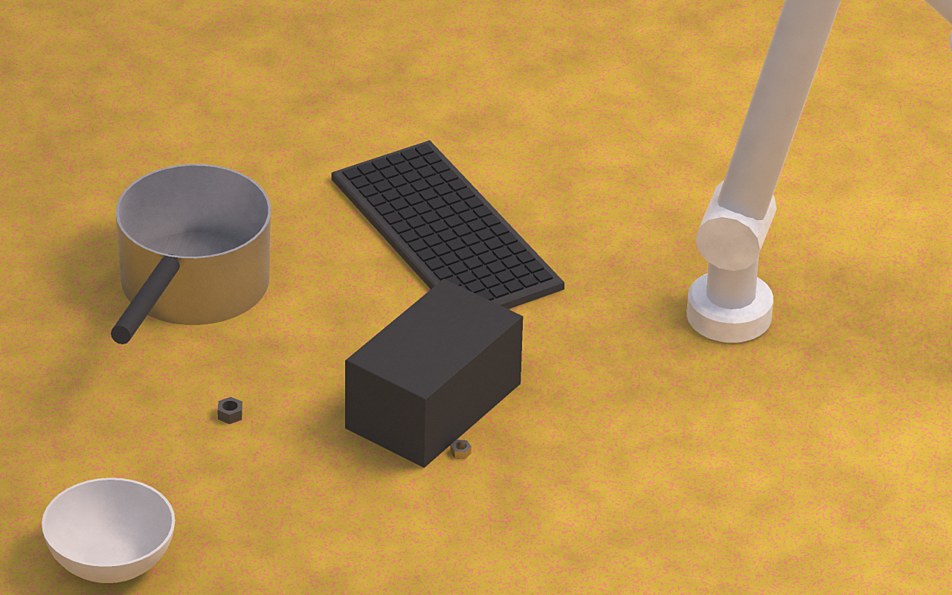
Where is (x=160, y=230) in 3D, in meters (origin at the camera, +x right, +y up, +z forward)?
(-0.354, 0.075, 4.632)

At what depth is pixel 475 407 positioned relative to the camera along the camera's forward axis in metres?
4.390

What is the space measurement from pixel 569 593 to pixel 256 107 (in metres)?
0.899

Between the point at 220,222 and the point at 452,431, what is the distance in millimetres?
438

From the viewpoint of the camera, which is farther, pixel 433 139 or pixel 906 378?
pixel 433 139

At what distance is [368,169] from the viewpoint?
472.4 centimetres

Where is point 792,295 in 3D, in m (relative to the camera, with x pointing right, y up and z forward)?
(0.351, 0.002, 4.587)

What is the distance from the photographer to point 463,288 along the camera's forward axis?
4.431 meters

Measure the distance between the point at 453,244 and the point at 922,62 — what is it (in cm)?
68.3

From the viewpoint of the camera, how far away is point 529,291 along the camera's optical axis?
456.0 centimetres

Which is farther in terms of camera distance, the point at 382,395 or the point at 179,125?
the point at 179,125

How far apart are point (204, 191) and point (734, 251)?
0.610 metres

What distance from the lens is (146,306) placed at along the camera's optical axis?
4374 mm

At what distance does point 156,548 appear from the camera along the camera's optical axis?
416.2 cm

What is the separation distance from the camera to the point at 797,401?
4.445 metres

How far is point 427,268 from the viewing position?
4.589 metres
